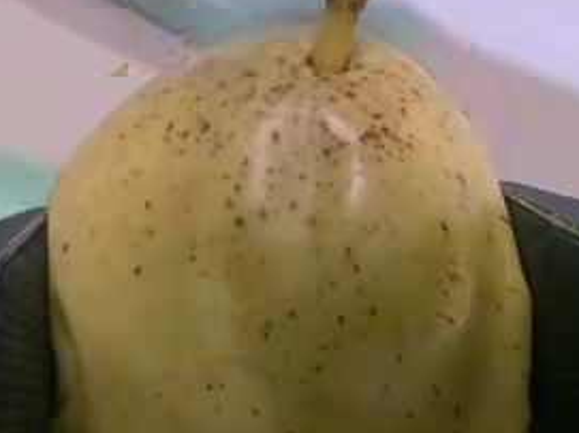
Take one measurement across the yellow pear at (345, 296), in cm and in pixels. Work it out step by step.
Real size ≈ 4.6 cm
Edge pixels: (53, 322), (524, 281)
Size in the image = √((524 − 53)² + (322 − 281)²) = 473 px
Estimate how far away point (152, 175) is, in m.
0.082
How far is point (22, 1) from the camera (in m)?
0.473
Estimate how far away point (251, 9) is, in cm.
48.1
